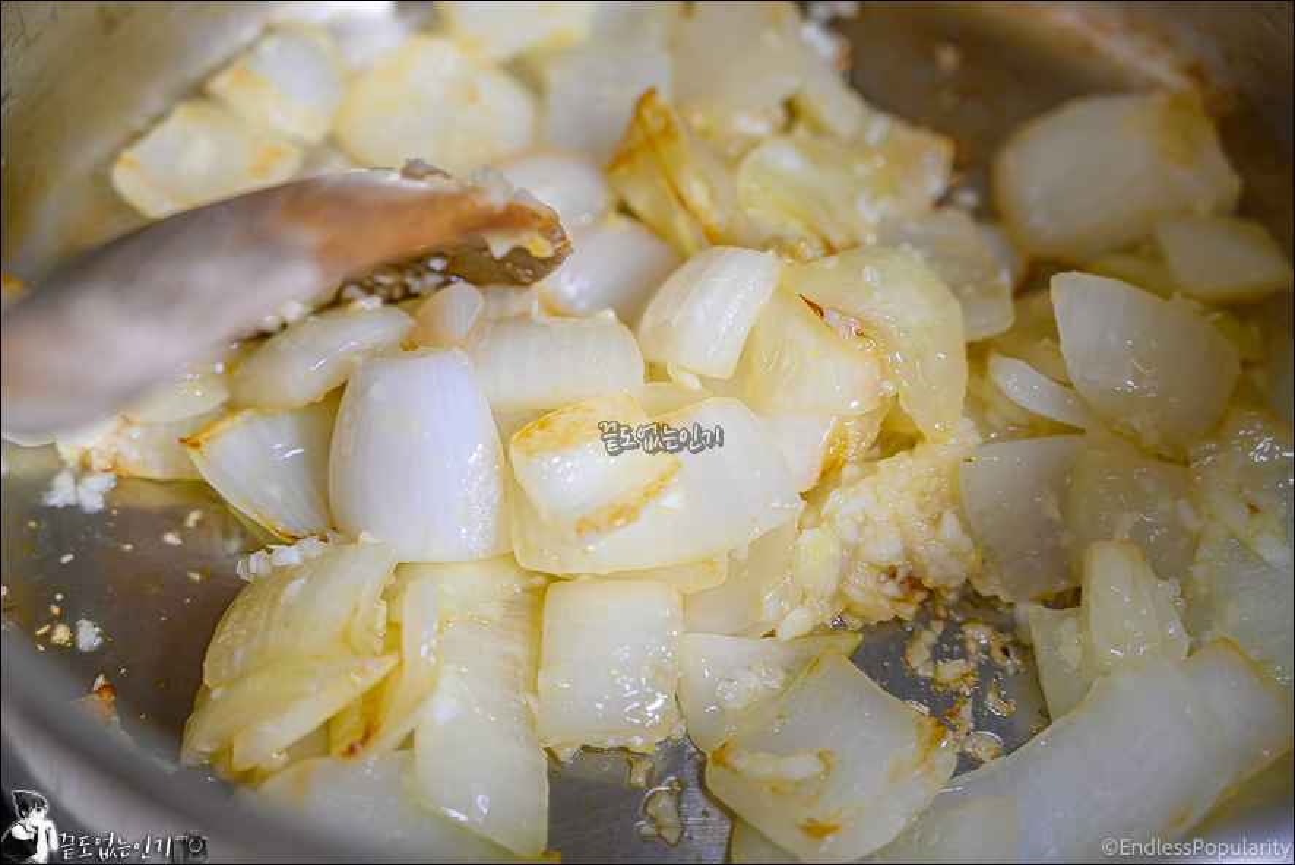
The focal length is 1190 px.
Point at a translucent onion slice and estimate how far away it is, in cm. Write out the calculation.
Position in the image: (687, 513)
Opposite edges: (523, 566), (781, 458)
Size in the image = √((781 − 523)² + (566 − 458)²) = 280 px
Physical size ≈ 4.0 cm
Distance = focal length × physical size / size in the image = 1190 × 4.0 / 280 = 17.0 cm
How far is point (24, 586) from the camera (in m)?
0.187
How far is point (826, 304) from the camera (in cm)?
18.6
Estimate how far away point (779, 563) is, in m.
0.176
